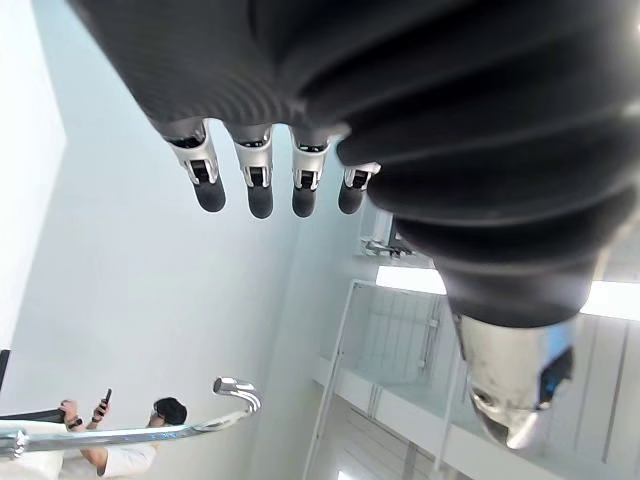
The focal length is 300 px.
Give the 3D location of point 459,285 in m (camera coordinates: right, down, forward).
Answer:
(0.034, 0.009, 0.078)

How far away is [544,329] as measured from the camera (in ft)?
0.242

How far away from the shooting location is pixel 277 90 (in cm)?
6.6

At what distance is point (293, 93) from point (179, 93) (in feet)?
0.098

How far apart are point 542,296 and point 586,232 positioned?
0.018 meters

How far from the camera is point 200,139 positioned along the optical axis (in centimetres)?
10.9

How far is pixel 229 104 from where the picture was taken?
7.5 centimetres

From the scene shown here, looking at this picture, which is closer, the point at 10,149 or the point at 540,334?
the point at 540,334

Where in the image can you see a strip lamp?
(616, 299)

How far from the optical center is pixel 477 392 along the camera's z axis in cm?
10.8

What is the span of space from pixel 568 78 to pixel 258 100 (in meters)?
0.059

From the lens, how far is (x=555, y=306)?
69mm

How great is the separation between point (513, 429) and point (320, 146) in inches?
5.40

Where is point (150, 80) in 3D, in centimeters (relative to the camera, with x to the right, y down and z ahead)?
(-4.0, -3.8, 6.8)

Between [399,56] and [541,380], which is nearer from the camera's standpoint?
[399,56]

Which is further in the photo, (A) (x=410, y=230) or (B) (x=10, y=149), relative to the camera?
(B) (x=10, y=149)

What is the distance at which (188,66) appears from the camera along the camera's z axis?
0.065m

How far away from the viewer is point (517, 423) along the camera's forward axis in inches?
4.20
